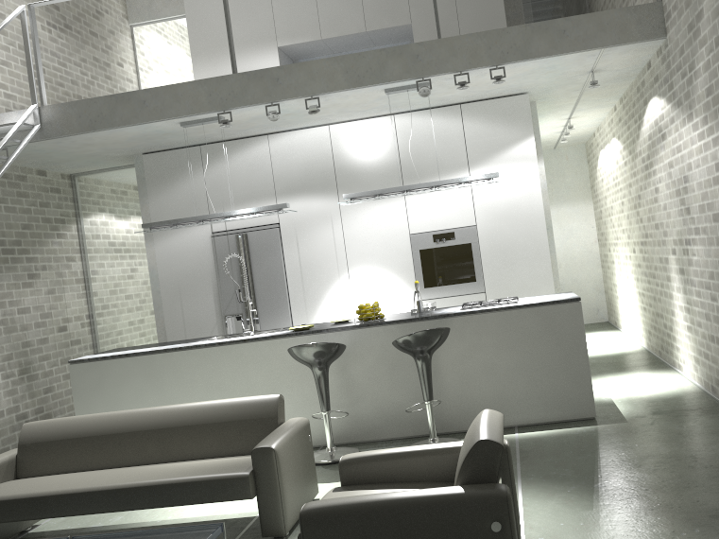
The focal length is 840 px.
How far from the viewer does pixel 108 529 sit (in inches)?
214

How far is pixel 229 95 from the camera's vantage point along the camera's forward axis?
24.6 feet

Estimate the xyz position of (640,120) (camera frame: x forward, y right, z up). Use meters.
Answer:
(8.56, 2.90, 1.54)

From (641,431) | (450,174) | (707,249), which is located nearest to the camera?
(641,431)

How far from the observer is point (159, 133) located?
27.1 feet

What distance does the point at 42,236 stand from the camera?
9297mm

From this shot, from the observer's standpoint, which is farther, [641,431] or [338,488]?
[641,431]

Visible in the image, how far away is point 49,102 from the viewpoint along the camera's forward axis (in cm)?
982

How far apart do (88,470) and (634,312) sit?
756 cm

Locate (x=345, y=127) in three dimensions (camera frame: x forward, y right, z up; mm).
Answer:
(8834, -148, 1499)

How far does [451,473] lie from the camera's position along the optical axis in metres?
3.99

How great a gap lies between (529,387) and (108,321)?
549 centimetres

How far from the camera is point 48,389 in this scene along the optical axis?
904 centimetres

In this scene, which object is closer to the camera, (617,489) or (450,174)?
(617,489)

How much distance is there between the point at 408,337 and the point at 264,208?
224 centimetres

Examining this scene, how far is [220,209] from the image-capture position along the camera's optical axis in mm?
9089

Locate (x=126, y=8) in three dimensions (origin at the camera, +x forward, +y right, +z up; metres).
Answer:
(12.30, -3.39, 3.80)

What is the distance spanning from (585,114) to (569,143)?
2.95 meters

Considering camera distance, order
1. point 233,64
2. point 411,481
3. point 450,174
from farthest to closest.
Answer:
point 450,174 → point 233,64 → point 411,481

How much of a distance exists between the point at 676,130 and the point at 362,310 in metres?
3.05

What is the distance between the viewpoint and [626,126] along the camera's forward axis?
9.43 m

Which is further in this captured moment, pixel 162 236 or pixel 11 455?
pixel 162 236

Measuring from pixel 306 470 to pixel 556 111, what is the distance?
6357 millimetres
